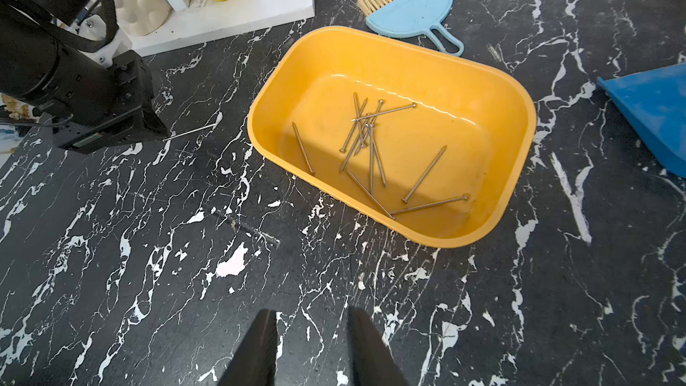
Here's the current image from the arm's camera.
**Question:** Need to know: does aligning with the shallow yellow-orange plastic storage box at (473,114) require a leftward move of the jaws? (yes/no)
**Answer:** No.

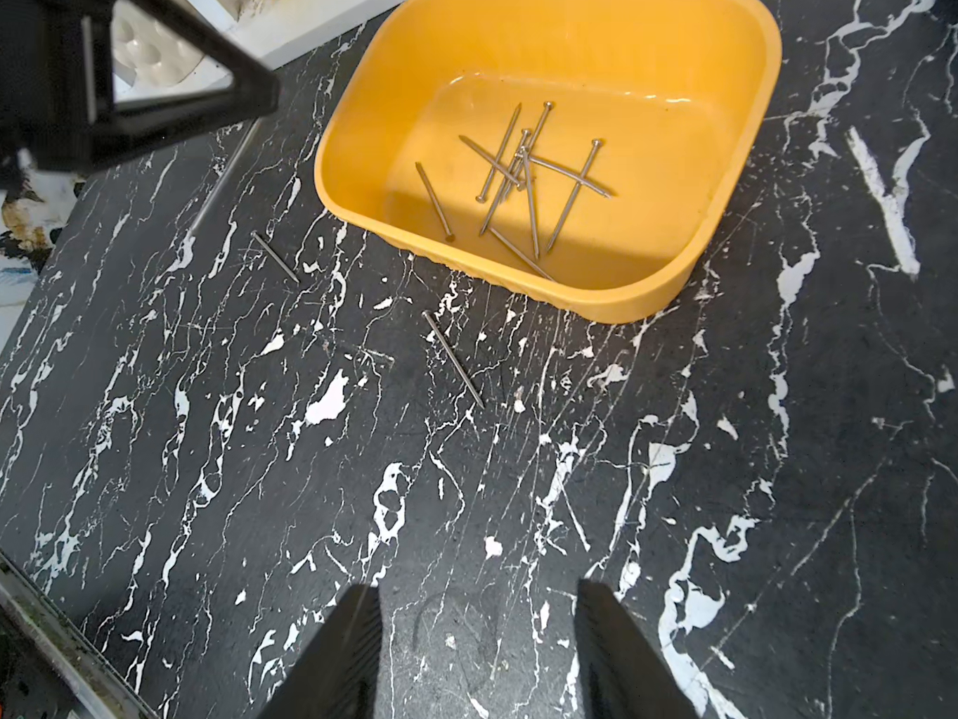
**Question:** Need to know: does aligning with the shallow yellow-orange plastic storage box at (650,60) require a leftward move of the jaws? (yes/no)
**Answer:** No.

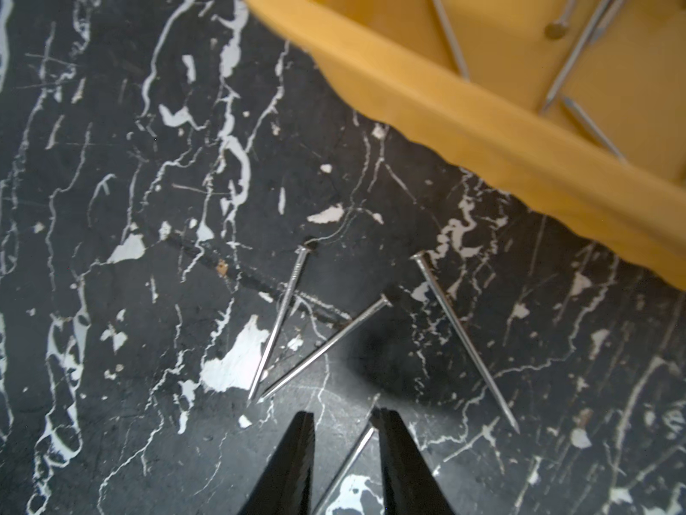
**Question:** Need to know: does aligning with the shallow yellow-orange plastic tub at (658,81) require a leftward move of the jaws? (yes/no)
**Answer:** No.

